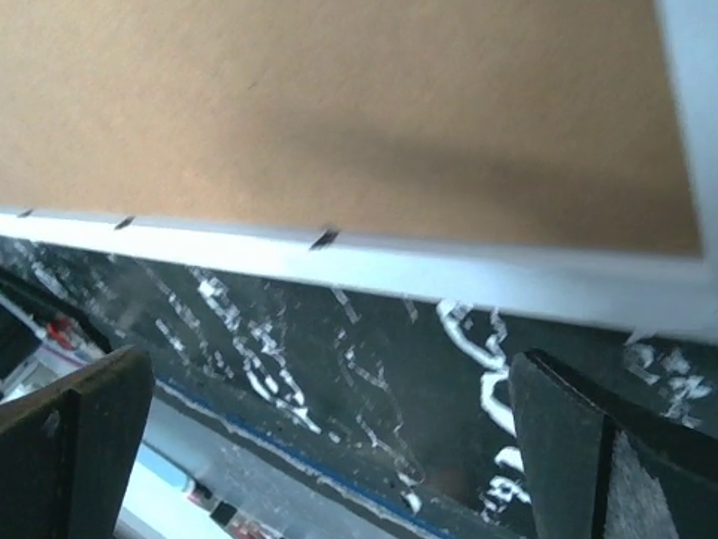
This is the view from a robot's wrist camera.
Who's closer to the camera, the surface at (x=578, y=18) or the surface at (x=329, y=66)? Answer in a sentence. It's the surface at (x=578, y=18).
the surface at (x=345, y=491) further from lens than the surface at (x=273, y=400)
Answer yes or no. yes
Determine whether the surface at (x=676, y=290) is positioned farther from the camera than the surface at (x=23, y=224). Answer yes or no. no
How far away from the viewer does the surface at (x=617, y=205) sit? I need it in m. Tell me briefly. Roughly 0.110 m.
